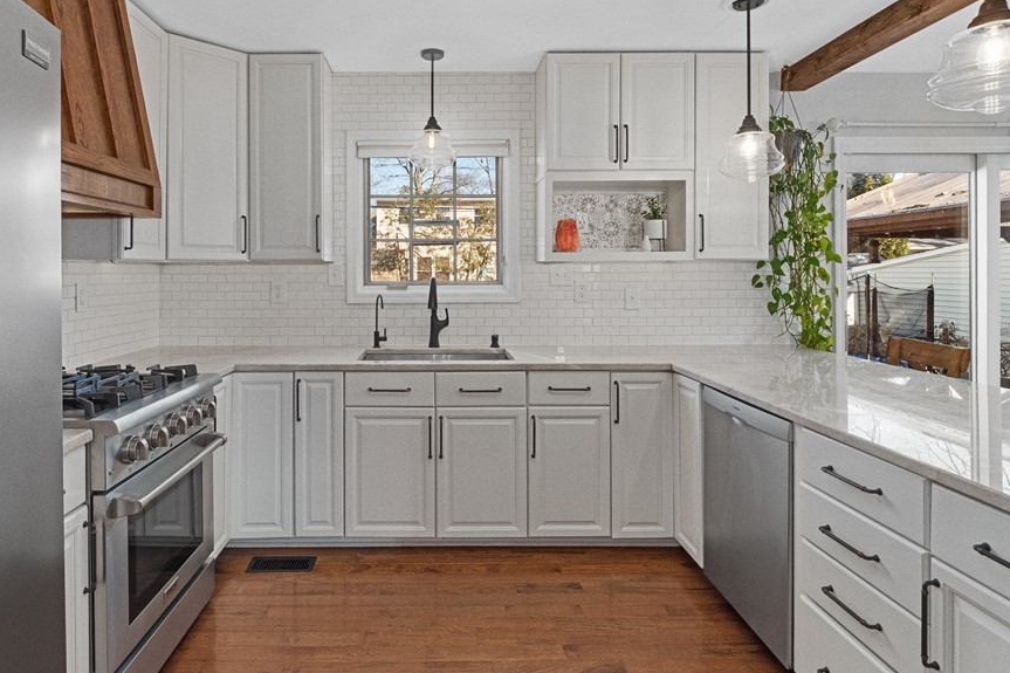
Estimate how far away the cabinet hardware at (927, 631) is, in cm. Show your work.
Opposite edges: (930, 578), (930, 669)
Real size ≈ 20.2 cm
Apparent size = 669 - 578 = 91 px
Focal length ≈ 550 px
Depth = focal length * real size / apparent size = 550 * 20.2 / 91 = 122.1 cm
